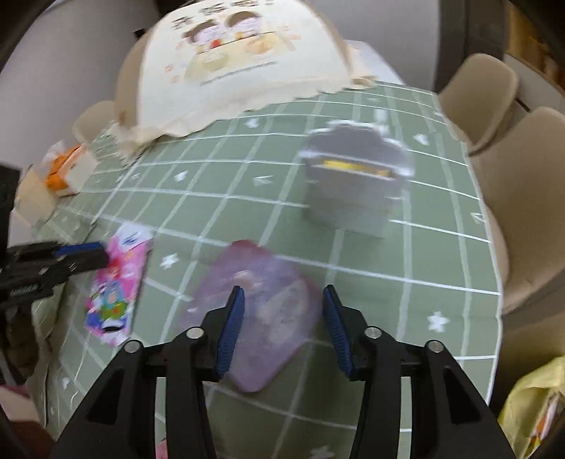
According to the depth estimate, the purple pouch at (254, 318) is 117 mm from the camera.
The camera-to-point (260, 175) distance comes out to 192 mm.
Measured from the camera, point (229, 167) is 207 mm away.
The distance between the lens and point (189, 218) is 181 mm.
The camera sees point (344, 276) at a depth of 132 mm.
